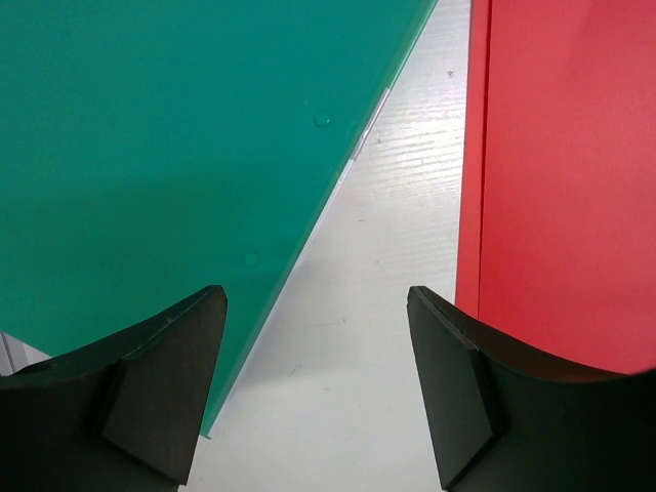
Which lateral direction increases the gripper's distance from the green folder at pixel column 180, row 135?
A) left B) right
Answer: B
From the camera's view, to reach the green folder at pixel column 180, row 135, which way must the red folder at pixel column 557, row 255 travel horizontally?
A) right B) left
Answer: B
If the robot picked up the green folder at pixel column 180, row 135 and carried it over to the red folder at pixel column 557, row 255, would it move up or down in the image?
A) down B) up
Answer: A
